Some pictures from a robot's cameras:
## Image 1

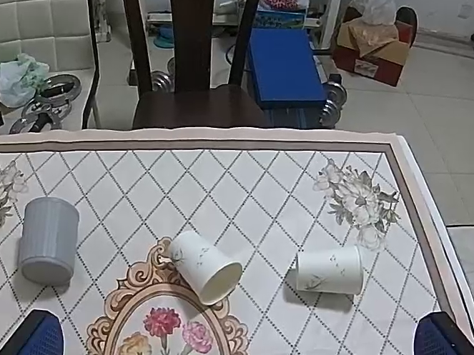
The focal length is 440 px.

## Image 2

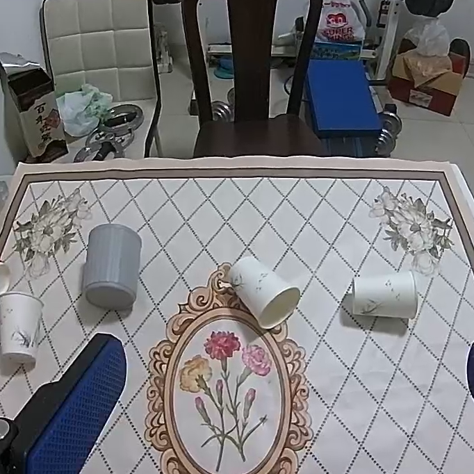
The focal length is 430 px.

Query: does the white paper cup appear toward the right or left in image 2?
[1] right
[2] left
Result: 1
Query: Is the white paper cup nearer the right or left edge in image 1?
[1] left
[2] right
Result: 2
